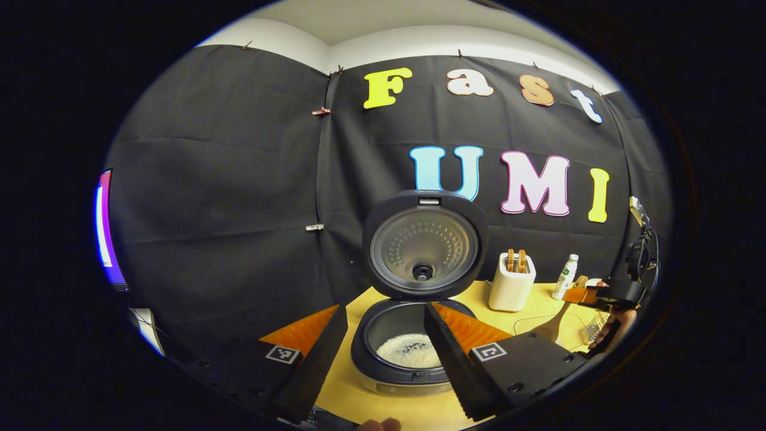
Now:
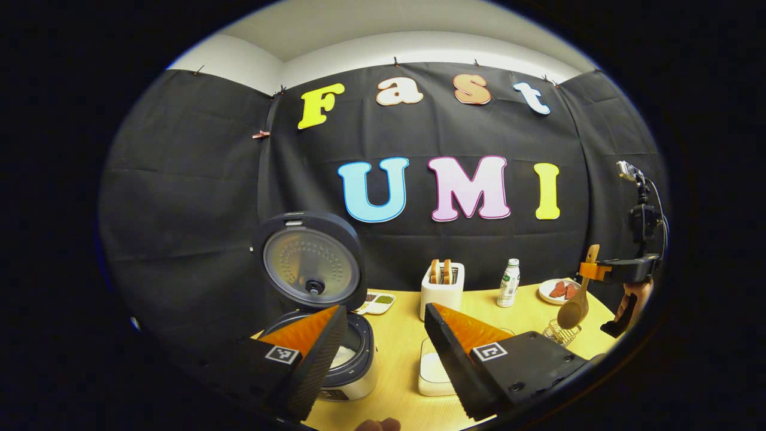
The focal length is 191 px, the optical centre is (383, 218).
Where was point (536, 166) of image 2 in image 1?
[592, 171]
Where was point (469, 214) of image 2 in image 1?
[534, 209]
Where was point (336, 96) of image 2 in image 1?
[404, 79]
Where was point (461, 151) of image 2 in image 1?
[530, 148]
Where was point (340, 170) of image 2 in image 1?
[412, 152]
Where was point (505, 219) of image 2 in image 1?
[563, 218]
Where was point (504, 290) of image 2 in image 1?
[561, 283]
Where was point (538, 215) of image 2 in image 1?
[590, 217]
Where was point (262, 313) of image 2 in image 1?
[309, 297]
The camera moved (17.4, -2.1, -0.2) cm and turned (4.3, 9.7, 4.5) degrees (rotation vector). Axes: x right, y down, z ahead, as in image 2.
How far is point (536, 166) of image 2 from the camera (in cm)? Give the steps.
In image 1: (592, 171)
Lens distortion: too large to triangulate
Estimated depth ≈ 62.1 cm
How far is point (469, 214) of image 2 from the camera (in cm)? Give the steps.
In image 1: (534, 209)
Lens distortion: too large to triangulate
Estimated depth ≈ 74.0 cm
